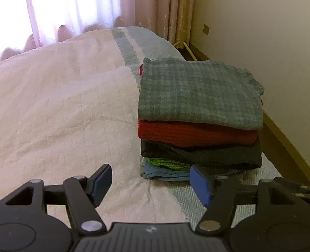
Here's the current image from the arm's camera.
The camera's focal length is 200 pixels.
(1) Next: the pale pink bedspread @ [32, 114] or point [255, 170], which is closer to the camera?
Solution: point [255, 170]
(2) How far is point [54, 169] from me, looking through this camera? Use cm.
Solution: It's about 52.9 cm away.
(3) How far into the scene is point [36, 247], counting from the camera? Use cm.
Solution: It's about 4.5 cm away.
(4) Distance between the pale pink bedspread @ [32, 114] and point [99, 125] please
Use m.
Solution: Close to 0.289 m.
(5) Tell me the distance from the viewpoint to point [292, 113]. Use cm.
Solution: Estimated at 117.3 cm.
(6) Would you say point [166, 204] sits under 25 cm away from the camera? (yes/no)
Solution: No.
